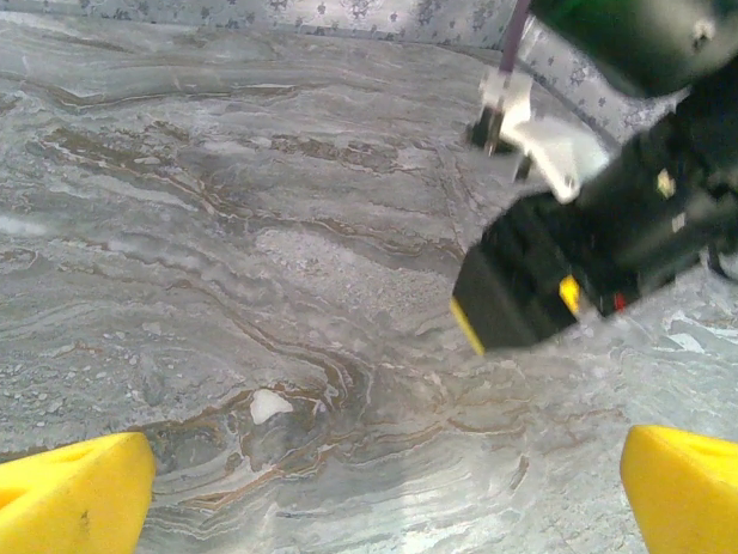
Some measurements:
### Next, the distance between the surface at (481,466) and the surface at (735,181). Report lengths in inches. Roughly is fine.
Approximately 7 in.

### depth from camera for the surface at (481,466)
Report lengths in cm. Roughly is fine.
Approximately 26 cm.

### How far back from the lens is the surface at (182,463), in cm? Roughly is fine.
Approximately 22 cm.

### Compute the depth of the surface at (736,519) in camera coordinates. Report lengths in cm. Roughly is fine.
Approximately 6 cm.

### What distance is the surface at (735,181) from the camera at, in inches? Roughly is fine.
Approximately 7 in.

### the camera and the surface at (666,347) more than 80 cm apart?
No.

